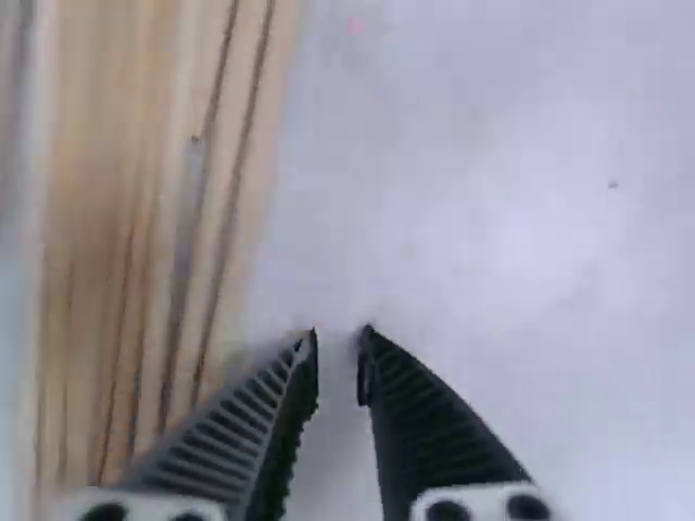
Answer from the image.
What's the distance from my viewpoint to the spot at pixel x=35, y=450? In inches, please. 5.6 inches
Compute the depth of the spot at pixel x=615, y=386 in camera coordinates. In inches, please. 5.1 inches
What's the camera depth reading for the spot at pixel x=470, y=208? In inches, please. 4.5 inches
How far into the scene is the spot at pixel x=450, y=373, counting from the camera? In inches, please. 5.1 inches
